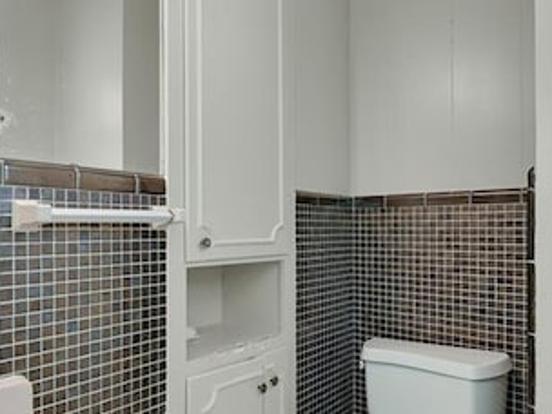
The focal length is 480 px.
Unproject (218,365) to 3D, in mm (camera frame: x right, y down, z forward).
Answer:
(-180, 483, 1427)

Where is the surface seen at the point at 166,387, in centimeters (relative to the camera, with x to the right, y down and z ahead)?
(-31, 50, 128)

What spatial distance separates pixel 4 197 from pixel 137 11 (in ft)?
2.03

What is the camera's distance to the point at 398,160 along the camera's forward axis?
6.96 feet

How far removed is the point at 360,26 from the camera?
88.1 inches

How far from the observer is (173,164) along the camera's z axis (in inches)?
51.8

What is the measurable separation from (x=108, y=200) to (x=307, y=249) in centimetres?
91

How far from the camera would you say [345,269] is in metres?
2.14

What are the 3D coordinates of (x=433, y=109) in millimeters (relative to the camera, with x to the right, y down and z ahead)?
(626, -391, 2065)

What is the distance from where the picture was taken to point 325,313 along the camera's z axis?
1972 mm

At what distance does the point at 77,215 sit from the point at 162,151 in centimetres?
36

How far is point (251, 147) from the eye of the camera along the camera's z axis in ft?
5.22

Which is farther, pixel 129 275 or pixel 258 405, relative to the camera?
pixel 258 405

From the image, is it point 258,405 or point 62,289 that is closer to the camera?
point 62,289

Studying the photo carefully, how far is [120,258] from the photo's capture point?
120 centimetres

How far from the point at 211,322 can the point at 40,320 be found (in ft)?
2.66

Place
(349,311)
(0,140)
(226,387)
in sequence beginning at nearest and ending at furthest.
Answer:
(0,140) < (226,387) < (349,311)

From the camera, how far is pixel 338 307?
2067mm

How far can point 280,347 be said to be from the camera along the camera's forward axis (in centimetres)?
168

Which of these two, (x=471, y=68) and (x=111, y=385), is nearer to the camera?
(x=111, y=385)

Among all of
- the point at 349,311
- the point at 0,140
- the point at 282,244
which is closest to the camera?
the point at 0,140

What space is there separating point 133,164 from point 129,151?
0.03 m

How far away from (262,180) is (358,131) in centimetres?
75
